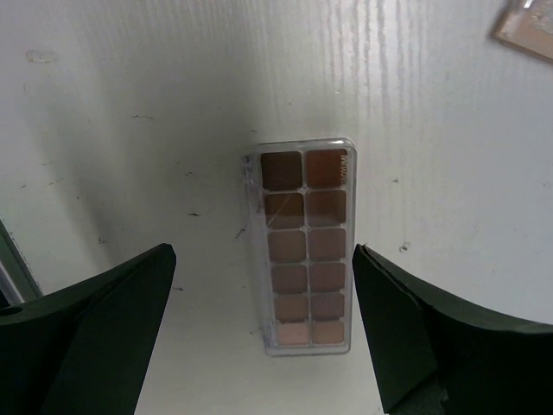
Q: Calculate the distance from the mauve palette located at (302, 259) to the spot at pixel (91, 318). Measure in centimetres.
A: approx 11.6 centimetres
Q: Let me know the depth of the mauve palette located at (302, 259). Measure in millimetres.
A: 182 millimetres.
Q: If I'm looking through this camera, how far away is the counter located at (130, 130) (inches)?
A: Looks like 6.2 inches.
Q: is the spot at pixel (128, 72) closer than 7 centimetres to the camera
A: No
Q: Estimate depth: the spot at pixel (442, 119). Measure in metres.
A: Close to 0.152 metres.
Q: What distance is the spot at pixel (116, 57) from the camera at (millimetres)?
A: I'd estimate 143 millimetres.
